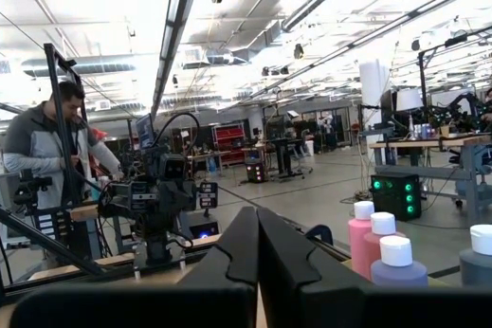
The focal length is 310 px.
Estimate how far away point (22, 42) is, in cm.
448.6
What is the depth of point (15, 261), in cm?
336.0
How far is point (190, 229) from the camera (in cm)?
246.6
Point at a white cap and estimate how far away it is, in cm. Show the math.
Pixel: (488, 235)
Edge pixels: (490, 225), (490, 255)
Size in pixels = 255 − 225 = 30 px
Physical size ≈ 2.9 cm
Depth = focal length × physical size ÷ size in pixels = 310 × 2.9 ÷ 30 = 30.0 cm
